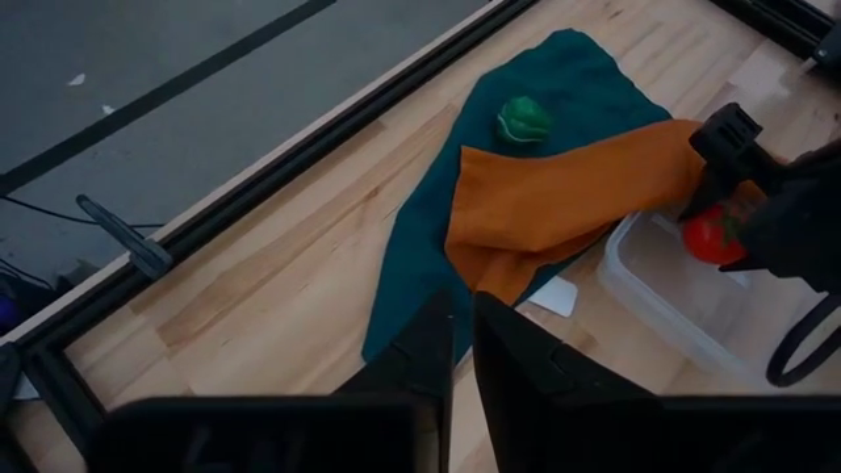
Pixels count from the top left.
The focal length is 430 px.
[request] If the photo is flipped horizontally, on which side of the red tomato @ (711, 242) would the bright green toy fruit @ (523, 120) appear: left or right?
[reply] right
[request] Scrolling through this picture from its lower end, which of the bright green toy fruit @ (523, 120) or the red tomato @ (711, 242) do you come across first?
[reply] the red tomato
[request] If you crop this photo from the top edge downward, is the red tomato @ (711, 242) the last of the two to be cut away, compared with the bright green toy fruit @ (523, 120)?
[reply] yes
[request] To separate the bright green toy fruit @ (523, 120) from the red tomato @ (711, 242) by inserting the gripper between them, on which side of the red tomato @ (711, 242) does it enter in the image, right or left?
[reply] left
